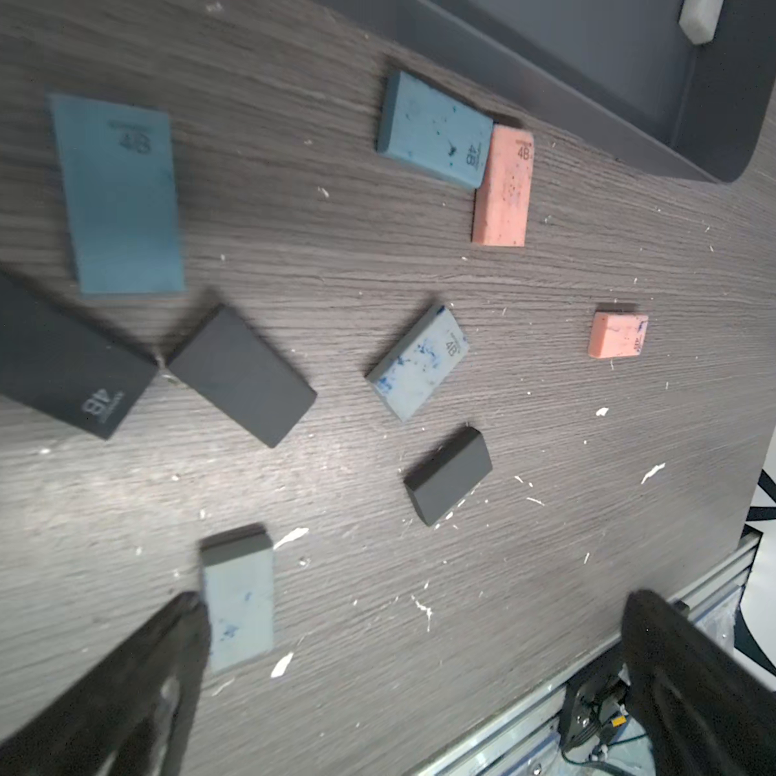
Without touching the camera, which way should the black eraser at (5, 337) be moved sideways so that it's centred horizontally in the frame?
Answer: right
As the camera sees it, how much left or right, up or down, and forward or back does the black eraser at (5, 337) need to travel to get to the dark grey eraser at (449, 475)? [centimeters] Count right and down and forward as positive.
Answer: +12.1, +5.4, +10.2
